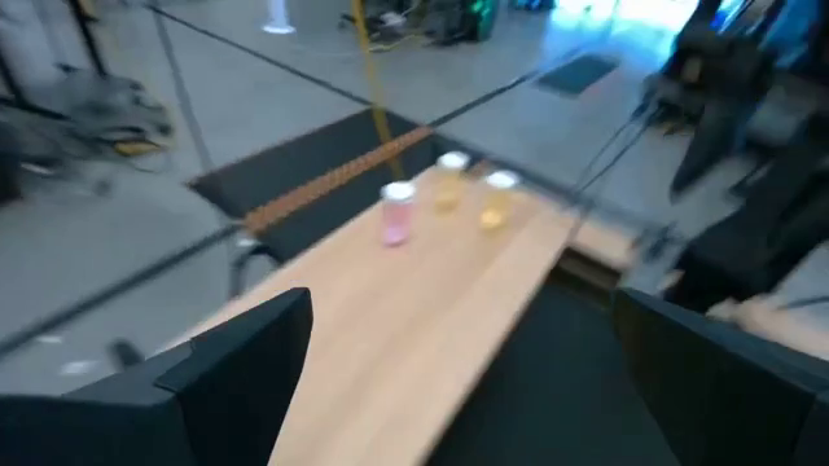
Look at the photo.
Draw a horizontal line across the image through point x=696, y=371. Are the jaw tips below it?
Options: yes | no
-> no
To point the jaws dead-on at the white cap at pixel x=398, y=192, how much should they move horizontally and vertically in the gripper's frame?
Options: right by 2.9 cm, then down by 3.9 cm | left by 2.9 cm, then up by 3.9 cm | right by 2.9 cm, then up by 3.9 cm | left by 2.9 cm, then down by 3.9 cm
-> left by 2.9 cm, then down by 3.9 cm
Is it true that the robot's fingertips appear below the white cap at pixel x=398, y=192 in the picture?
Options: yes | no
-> yes
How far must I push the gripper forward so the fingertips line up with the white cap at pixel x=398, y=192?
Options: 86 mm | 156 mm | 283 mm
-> 283 mm
